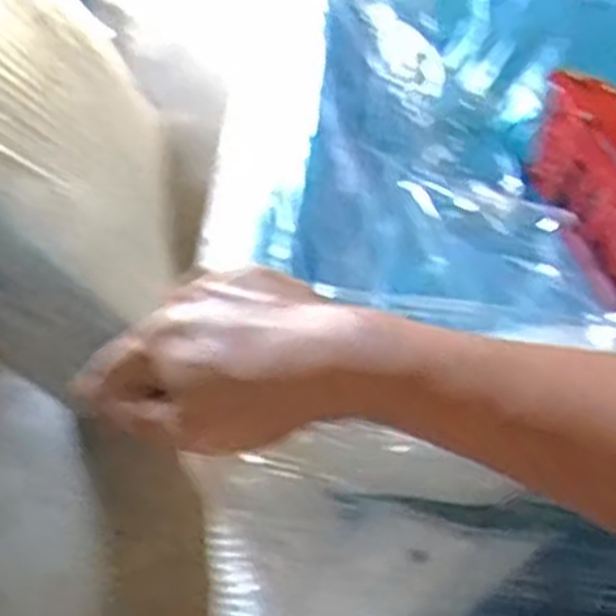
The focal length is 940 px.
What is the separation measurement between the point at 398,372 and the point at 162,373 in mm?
120

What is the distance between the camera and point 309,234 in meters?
0.519

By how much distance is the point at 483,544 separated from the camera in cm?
51.7

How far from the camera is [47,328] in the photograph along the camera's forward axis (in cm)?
164.6

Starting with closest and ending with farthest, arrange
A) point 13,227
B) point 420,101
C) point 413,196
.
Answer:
point 413,196 < point 420,101 < point 13,227

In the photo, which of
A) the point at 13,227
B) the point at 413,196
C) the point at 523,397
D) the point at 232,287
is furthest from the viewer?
the point at 13,227

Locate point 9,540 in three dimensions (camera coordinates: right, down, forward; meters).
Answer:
(-0.557, 0.437, 1.775)

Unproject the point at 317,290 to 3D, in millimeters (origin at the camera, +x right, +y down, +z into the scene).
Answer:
(5, -9, 485)

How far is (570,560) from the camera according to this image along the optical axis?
52.2cm

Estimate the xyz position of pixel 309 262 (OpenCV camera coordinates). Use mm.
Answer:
(1, -24, 506)

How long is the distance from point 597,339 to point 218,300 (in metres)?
0.187

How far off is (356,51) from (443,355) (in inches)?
12.09

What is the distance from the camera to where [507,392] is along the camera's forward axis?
36.5 cm

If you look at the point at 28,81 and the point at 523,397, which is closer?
the point at 523,397

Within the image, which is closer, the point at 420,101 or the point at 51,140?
the point at 420,101

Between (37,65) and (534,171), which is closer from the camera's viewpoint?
(534,171)

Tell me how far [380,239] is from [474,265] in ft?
0.179

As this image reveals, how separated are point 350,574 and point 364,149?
0.255 metres

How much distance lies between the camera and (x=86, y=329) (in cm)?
164.5

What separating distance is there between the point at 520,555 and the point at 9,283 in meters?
1.238

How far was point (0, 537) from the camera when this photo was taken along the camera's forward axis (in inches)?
69.75

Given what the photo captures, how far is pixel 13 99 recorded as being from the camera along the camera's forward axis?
1.578 metres

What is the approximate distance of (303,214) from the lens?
0.527 meters
